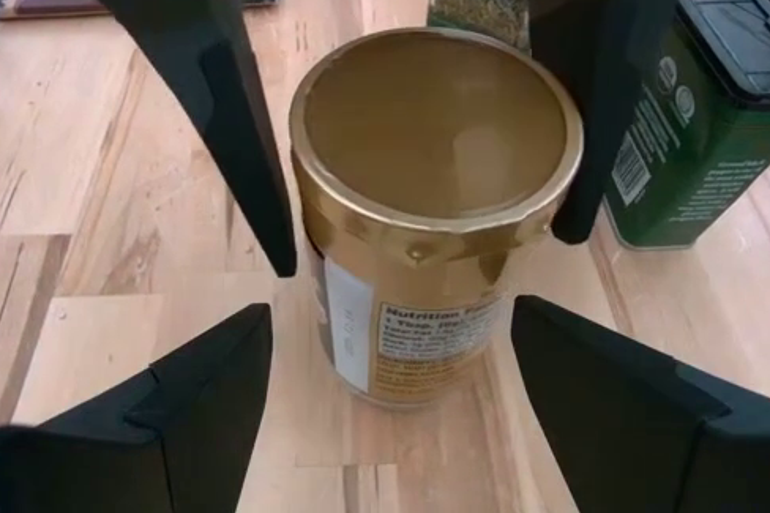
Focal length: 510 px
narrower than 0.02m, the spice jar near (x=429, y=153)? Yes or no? no
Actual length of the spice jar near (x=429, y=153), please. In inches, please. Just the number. 3
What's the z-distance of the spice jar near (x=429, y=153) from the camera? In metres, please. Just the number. 0.11
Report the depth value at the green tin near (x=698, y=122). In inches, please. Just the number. 7
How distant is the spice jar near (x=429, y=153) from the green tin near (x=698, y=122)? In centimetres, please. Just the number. 12
